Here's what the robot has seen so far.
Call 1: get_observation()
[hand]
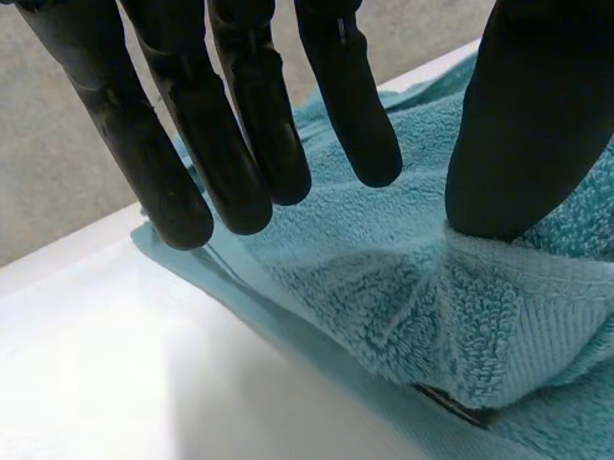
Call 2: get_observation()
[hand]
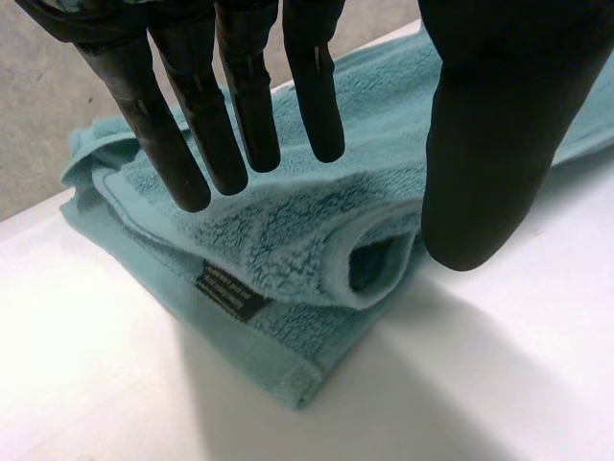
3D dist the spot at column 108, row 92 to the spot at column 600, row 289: 642 millimeters
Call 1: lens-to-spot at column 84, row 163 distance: 593 millimeters
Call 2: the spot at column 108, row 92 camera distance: 572 millimeters
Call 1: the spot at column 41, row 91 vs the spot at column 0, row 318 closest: the spot at column 0, row 318
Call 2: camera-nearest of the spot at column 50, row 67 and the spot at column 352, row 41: the spot at column 50, row 67
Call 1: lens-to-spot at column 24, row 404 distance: 245 millimeters
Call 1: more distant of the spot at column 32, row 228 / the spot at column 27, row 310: the spot at column 32, row 228
